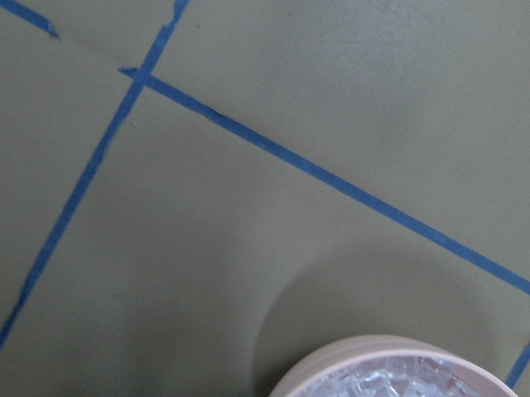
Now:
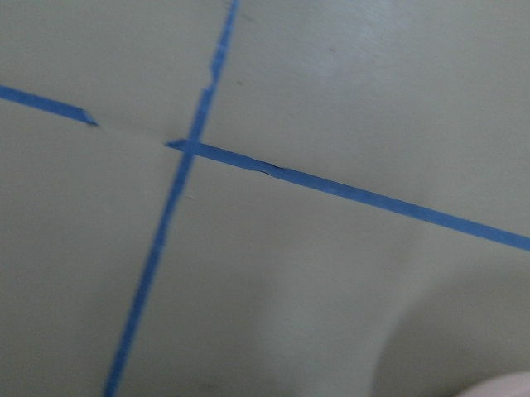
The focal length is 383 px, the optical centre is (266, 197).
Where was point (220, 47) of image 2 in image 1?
out of view
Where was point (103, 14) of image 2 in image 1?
out of view
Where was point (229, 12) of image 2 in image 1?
out of view
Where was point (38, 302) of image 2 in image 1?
out of view
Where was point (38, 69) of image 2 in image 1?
out of view
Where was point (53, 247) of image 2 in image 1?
out of view
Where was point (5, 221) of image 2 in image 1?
out of view
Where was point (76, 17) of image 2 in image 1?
out of view
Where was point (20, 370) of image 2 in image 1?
out of view
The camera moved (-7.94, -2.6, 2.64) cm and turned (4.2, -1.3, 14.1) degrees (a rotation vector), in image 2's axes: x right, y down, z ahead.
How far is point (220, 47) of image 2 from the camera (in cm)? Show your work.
In image 1: out of view, so can't triangulate
Depth by eye ≈ 28.9 cm
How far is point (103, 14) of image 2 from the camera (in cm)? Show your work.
In image 1: out of view, so can't triangulate
Depth by eye ≈ 28.9 cm
